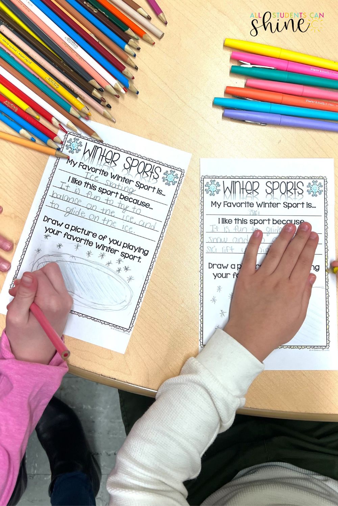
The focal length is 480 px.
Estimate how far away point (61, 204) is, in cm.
51.3
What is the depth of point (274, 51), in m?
0.497
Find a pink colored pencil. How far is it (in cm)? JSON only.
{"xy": [50, 332], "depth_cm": 46.4}
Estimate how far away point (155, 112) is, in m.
0.508
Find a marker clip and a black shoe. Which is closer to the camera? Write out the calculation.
Marker clip: at (257, 65), depth ~ 49.8 cm
Black shoe: at (66, 444), depth ~ 78.0 cm
Compare the depths: 49.8 < 78.0
Closer: marker clip
